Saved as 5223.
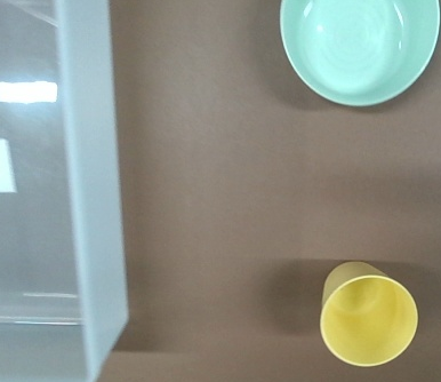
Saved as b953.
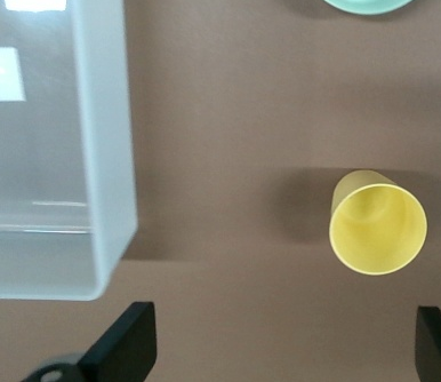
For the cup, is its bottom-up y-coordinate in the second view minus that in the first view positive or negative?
positive

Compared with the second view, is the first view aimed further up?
yes

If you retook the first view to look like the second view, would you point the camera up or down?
down

